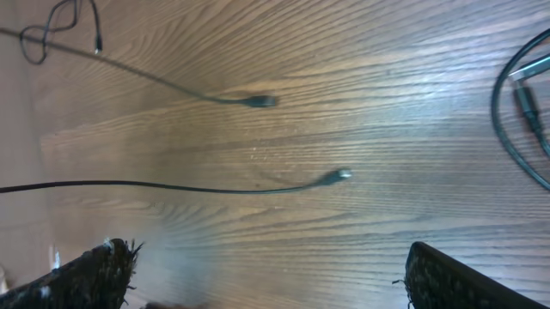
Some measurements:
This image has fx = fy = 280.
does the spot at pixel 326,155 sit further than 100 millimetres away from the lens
Yes

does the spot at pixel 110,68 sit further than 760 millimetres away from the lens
No

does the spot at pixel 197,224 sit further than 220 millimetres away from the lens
Yes

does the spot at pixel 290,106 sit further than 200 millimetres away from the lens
Yes

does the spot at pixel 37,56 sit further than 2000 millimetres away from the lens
No

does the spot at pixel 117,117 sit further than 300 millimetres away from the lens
Yes

